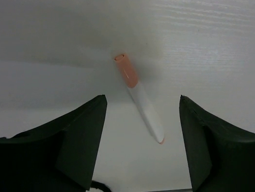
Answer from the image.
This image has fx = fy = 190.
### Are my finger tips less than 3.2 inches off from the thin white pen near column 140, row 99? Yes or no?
Yes

